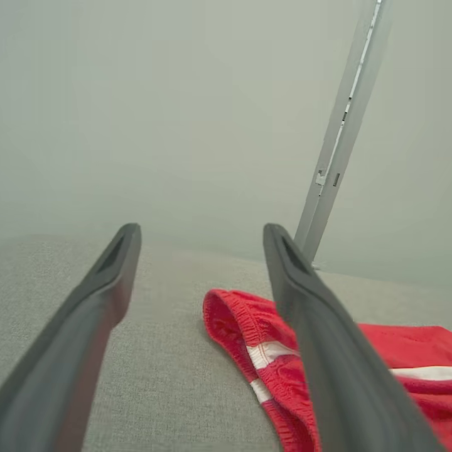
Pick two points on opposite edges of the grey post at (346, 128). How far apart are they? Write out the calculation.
True size ≈ 7.9 cm
Edge pixels: (328, 124), (358, 132)
Apparent size = √((358 − 328)² + (132 − 124)²) = 31 px
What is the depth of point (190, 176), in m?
0.79
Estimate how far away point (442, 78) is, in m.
0.69
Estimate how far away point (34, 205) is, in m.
0.81
